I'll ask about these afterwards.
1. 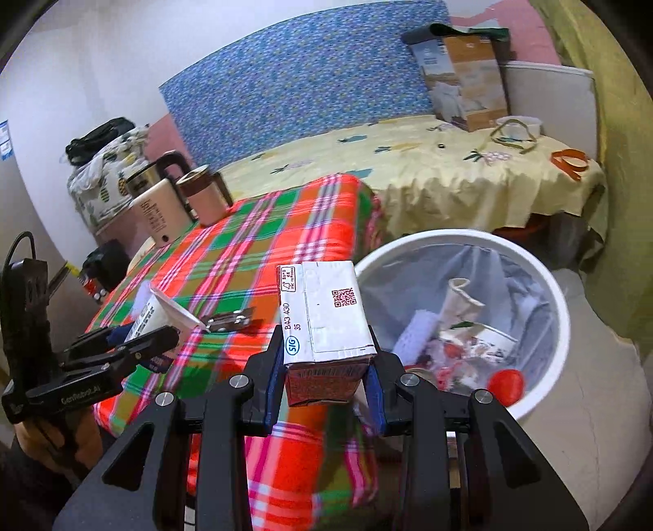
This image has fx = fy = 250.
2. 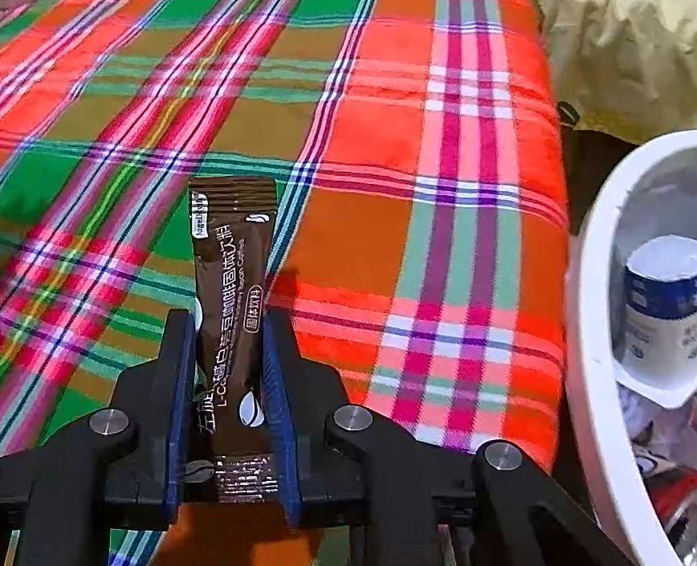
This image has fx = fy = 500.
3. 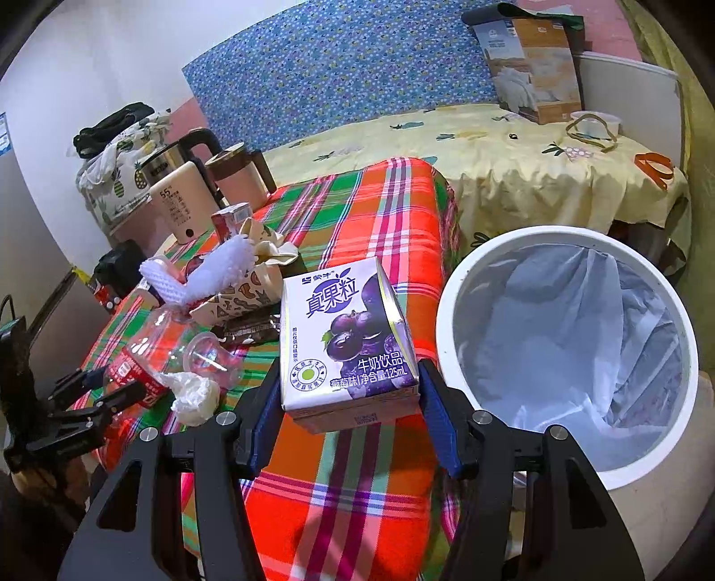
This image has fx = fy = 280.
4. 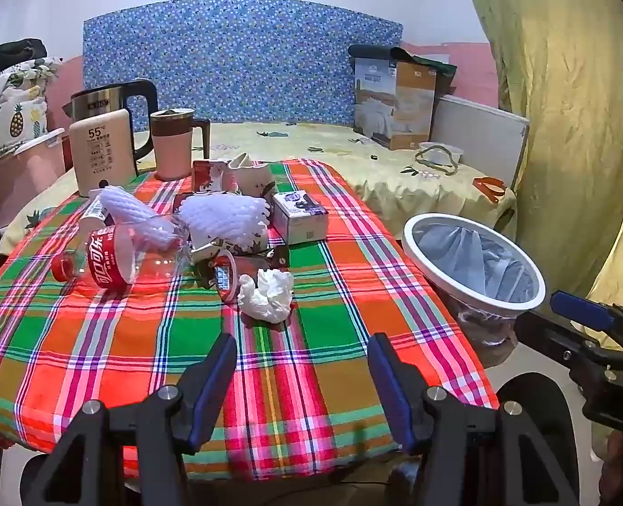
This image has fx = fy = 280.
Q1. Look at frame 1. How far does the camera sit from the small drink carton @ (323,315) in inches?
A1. 3.8 inches from the camera.

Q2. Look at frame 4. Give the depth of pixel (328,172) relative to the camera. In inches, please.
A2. That's 22.5 inches.

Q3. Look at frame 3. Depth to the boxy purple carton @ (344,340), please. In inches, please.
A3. Its depth is about 4.2 inches.

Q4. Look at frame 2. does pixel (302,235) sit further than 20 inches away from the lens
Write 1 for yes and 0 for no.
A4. 0

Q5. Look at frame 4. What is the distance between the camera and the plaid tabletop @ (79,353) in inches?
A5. I'd say 6.1 inches.

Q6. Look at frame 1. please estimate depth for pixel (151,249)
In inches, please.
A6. Roughly 24.5 inches from the viewpoint.

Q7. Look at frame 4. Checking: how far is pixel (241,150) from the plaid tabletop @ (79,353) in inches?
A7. 38.7 inches or so.

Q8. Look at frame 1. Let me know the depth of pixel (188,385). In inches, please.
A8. Its depth is about 8.8 inches.

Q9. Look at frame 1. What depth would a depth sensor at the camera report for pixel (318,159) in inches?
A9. Looks like 40.5 inches.

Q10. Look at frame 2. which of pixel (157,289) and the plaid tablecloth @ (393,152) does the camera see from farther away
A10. The plaid tablecloth @ (393,152), it's more distant.

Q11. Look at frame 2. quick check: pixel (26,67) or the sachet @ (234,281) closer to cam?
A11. That would be the sachet @ (234,281).

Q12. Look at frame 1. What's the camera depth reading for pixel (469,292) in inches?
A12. Maybe 11.5 inches.

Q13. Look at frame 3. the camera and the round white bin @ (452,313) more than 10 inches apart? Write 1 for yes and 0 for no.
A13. 0

